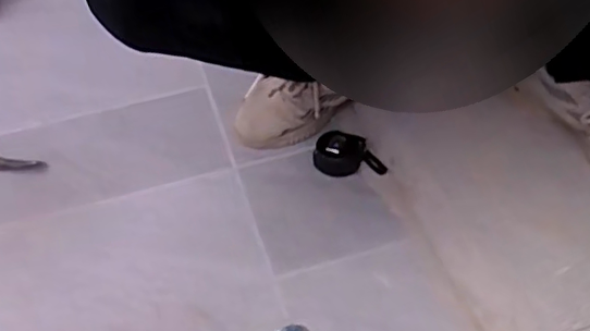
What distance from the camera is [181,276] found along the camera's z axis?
0.762 meters

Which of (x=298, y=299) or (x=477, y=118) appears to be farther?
(x=477, y=118)

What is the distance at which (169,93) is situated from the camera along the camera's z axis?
0.983 meters

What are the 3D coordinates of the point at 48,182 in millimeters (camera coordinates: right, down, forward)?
(-345, 24, 879)

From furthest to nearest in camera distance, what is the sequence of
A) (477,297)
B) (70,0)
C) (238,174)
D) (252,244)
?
1. (70,0)
2. (238,174)
3. (252,244)
4. (477,297)

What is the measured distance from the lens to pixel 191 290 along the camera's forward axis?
749 millimetres

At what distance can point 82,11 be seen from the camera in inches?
42.92

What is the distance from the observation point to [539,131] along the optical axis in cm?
84.9

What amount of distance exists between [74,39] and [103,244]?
399mm

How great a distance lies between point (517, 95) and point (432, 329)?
382 mm

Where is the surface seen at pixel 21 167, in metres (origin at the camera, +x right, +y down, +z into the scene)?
(-0.383, 0.002, 0.879)

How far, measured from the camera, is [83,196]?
33.53 inches

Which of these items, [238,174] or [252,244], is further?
[238,174]

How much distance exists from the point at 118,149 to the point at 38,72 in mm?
208

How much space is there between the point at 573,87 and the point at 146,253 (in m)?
0.571

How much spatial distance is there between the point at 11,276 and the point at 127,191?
0.580 feet

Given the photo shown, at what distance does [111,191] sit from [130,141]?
11.9 cm

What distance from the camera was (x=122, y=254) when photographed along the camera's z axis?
78.6 centimetres

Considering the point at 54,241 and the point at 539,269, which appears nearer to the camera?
the point at 539,269

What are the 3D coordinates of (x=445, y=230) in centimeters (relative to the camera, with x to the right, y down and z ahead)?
(18.4, 7.9, 76.7)

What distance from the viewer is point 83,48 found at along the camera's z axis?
1.002 m

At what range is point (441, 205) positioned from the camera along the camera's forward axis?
2.605 feet

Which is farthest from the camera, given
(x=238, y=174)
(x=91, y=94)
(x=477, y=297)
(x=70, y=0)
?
(x=70, y=0)
